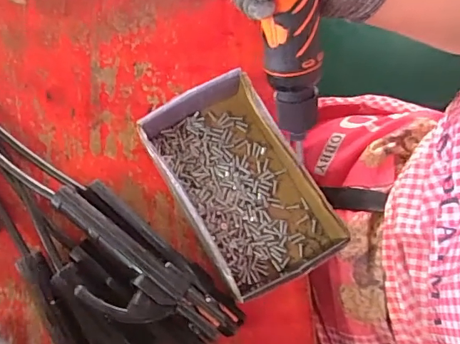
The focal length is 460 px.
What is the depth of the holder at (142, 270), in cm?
43.5
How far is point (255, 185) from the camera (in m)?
0.44
